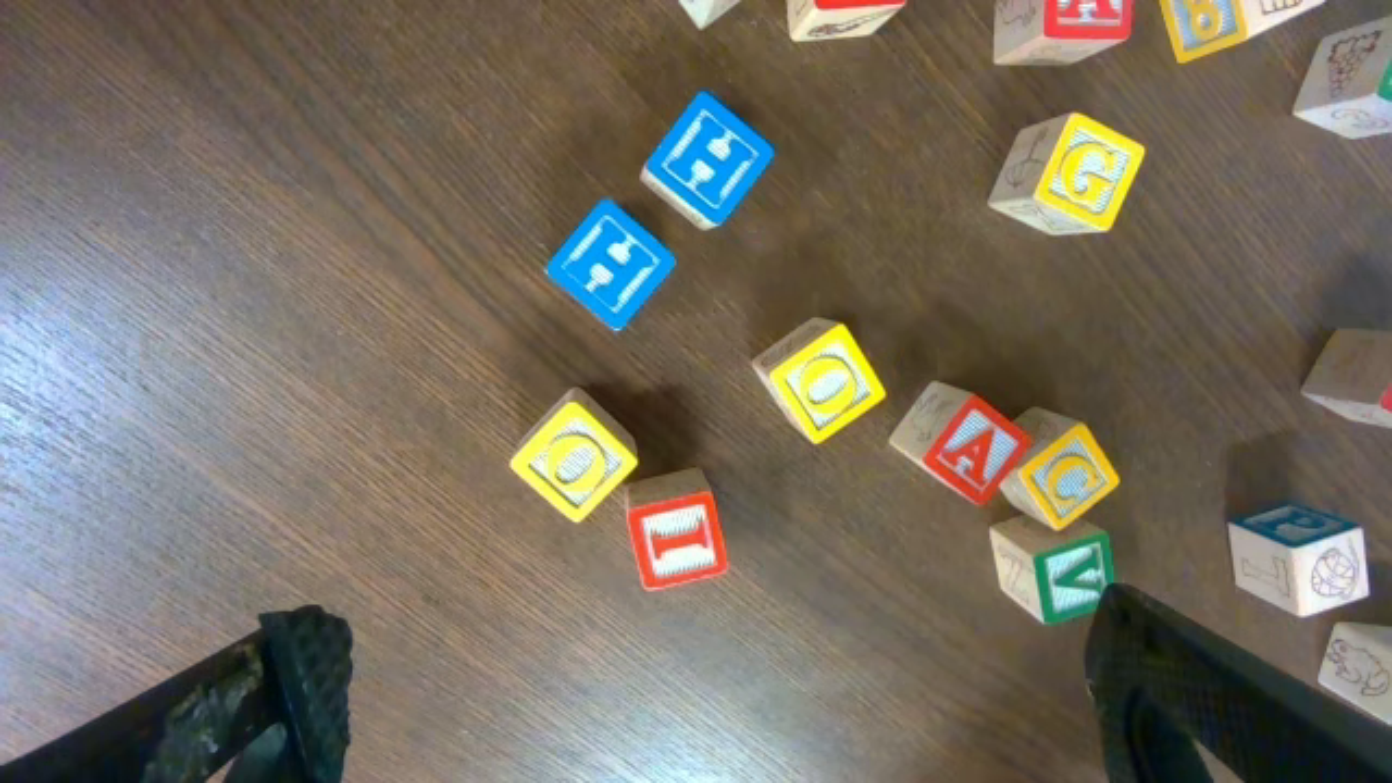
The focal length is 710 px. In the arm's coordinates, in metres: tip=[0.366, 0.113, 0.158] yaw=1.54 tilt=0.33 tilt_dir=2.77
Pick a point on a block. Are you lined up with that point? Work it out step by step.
Block: pixel (577, 453)
Where the gripper would land: (642, 420)
Error right in the image ≈ -0.022 m
Error up in the image ≈ -0.006 m
Image right, in the arm's axes = (cos(yaw), sin(yaw)) = (cos(1.54), sin(1.54)) = (0.031, 1.000)
Image up, in the arm's axes = (-sin(yaw), cos(yaw)) = (-1.000, 0.031)
Move = error right * image right + error up * image up = -0.022 * (0.031, 1.000) + (-0.006) * (-1.000, 0.031) = (0.005, -0.022) m
New position = tip + move = (0.366, 0.113) + (0.005, -0.022) = (0.371, 0.091) m
Distance to move = sqrt(0.005^2 + (-0.022)^2) = 0.023 m
Lined up (within 0.02 m)? 0.023 >= 0.02, so no
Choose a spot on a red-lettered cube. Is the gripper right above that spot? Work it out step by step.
Red-lettered cube: pixel (953, 433)
Where the gripper would land: (642, 420)
Error right in the image ≈ 0.106 m
Error up in the image ≈ -0.001 m
Image right, in the arm's axes = (cos(yaw), sin(yaw)) = (cos(1.54), sin(1.54)) = (0.031, 1.000)
Image up, in the arm's axes = (-sin(yaw), cos(yaw)) = (-1.000, 0.031)
Move = error right * image right + error up * image up = 0.106 * (0.031, 1.000) + (-0.001) * (-1.000, 0.031) = (0.004, 0.106) m
New position = tip + move = (0.366, 0.113) + (0.004, 0.106) = (0.370, 0.219) m
Distance to move = sqrt(0.004^2 + 0.106^2) = 0.106 m
Lined up (within 0.02 m)? 0.106 >= 0.02, so no
